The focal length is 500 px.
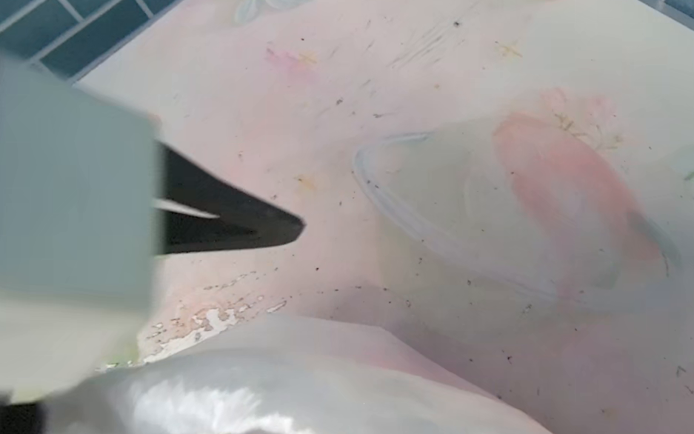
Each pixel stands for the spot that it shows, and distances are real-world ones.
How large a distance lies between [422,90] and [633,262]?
0.765 feet

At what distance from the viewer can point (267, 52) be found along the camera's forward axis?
0.539 meters

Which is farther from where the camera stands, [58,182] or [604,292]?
[604,292]

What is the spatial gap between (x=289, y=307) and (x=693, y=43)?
0.404 m

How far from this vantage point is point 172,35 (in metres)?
0.590

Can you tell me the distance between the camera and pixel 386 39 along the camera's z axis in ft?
1.645

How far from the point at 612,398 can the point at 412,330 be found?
0.146 m

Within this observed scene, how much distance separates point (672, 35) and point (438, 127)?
22.2cm

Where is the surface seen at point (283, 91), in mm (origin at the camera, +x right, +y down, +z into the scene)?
(-54, -110, 509)

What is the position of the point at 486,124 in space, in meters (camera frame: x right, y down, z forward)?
(0.125, -0.074, 0.424)

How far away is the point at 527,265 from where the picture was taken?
1.174 ft

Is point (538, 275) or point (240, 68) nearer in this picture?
point (538, 275)

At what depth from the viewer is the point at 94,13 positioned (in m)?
0.630

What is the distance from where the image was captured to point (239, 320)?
0.412 m

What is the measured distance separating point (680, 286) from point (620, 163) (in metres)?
0.104

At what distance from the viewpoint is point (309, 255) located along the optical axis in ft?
1.375

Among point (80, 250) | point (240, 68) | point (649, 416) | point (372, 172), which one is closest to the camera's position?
point (80, 250)

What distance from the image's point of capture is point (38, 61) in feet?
2.060

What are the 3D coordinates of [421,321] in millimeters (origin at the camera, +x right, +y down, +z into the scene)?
(58, 74, 366)

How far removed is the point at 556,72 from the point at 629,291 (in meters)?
0.198

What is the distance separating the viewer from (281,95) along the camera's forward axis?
0.507 m

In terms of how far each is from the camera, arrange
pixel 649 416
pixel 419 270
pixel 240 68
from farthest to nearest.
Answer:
pixel 240 68 > pixel 419 270 > pixel 649 416

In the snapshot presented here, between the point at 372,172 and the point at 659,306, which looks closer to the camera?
the point at 659,306
